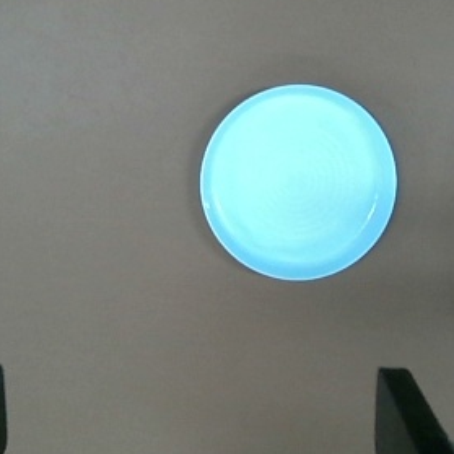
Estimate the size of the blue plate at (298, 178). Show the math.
Actual span: about 18.6 cm
Edges: (229, 251), (367, 113)
Apparent span = sqrt((367 - 229)^2 + (251 - 113)^2) = 195 px
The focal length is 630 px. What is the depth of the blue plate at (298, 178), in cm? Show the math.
Depth = focal length * actual span / apparent span = 630 * 18.6 / 195 = 60.1 cm
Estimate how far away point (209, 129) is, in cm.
61.3
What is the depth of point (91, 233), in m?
0.62
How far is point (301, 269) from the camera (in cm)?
61.0
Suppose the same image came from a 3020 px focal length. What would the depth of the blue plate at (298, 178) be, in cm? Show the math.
Depth = focal length * actual span / apparent span = 3020 * 18.6 / 195 = 288.1 cm
